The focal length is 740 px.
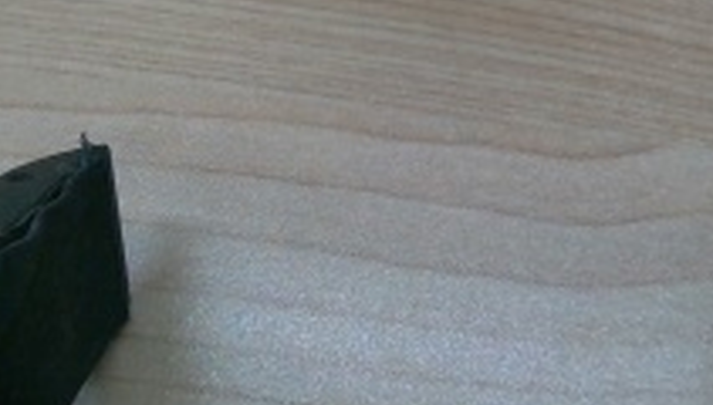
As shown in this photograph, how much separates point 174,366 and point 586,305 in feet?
0.182

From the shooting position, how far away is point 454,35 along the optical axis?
11.5 centimetres

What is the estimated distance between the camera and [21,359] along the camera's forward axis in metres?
0.071

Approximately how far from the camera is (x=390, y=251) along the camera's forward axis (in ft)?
0.340

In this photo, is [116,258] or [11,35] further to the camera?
[11,35]

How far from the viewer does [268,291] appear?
0.103 meters

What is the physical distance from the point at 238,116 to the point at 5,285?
50 millimetres

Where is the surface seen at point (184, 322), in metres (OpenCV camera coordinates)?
(-0.023, 0.016, 0.102)

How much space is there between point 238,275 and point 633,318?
0.054 metres

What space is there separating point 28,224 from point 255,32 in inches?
2.19

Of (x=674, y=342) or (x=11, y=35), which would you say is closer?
(x=674, y=342)

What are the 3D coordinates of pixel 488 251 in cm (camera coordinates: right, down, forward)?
(1.9, 0.7, 10.3)

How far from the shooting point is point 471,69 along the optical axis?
0.112 meters

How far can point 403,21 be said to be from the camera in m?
0.116

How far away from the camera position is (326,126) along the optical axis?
111 mm

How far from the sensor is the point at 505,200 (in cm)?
10.5

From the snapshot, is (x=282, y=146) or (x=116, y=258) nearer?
(x=116, y=258)

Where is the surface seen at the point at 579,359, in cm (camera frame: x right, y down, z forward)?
(3.0, 2.1, 9.7)

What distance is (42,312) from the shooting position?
74 millimetres

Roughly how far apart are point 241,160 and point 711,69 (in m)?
0.074

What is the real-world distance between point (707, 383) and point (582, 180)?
3.1 centimetres
